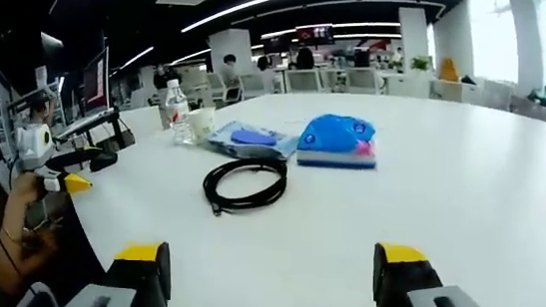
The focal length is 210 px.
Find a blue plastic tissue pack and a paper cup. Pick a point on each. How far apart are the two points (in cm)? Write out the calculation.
Blue plastic tissue pack: at (241, 141), depth ≈ 44.2 cm
Paper cup: at (203, 118), depth ≈ 49.8 cm
Offset across the image ≈ 11.8 cm
Depth offset = 49.8 - 44.2 = 5.6 cm
Total distance = √(offset across the image² + depth offset²) = √(11.8² + 5.6²) = 13.1 cm
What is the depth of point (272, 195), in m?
0.270
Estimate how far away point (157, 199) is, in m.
0.304
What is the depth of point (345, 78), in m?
2.659
